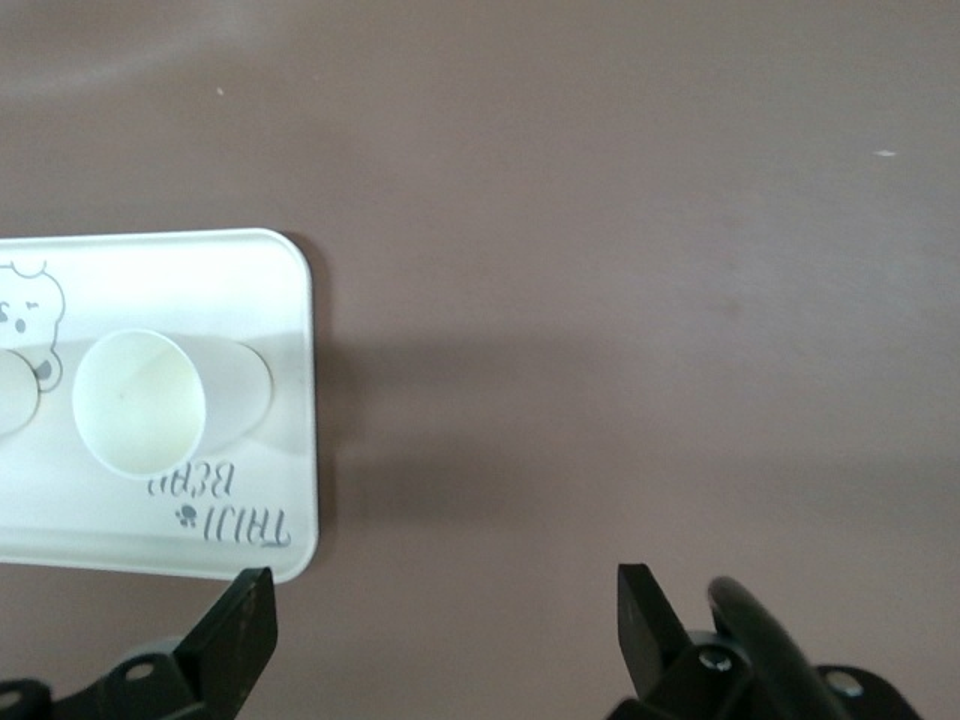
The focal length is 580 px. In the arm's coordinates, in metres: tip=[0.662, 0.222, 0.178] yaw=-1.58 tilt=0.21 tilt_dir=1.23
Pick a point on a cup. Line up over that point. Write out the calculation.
Cup: pixel (131, 398)
Going straight down, the gripper lands at: (523, 448)
Gap right in the picture ≈ -0.211 m
Gap up in the picture ≈ 0.034 m
Picture right, in the arm's axes = (cos(yaw), sin(yaw)) = (cos(-1.58), sin(-1.58)) = (-0.009, -1.000)
Picture up, in the arm's axes = (-sin(yaw), cos(yaw)) = (1.000, -0.009)
Move = gap right × picture right + gap up × picture up = -0.211 × (-0.009, -1.000) + 0.034 × (1.000, -0.009) = (0.036, 0.211) m
Goal = tip + move = (0.662, 0.222) + (0.036, 0.211) = (0.698, 0.433) m
Distance to move = √(0.036² + 0.211²) = 0.214 m
Lined up already (within 0.02 m)? 0.214 ≥ 0.02, so no
